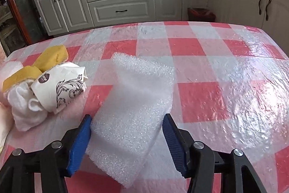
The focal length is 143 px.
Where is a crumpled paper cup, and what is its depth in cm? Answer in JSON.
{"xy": [61, 89], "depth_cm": 14.0}
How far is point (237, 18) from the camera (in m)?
0.69
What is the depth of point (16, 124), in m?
0.13
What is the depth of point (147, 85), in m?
0.11
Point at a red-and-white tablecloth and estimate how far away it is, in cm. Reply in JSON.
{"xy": [230, 79], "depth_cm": 16.0}
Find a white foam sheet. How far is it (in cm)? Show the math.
Position in the image: (136, 105)
Edges: (99, 109), (160, 127)
Size in pixels = √((160 − 99)² + (127 − 109)²) = 64 px
Physical size ≈ 5.2 cm
Distance = focal length × physical size / size in pixels = 143 × 5.2 / 64 = 11.6 cm
